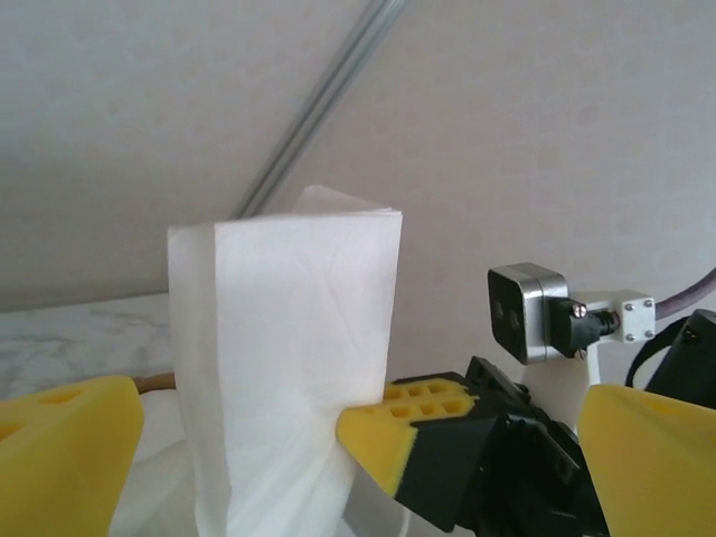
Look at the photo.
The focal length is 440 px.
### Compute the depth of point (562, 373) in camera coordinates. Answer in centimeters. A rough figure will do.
Close to 20 cm.

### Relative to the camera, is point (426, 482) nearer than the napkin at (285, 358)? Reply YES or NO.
NO

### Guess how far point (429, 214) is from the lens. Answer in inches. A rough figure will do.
I'd estimate 27 in.

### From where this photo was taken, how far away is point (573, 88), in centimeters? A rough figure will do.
That's 58 cm.

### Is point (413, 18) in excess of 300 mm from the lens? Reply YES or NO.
YES

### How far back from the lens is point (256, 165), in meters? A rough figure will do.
Approximately 0.77 m.

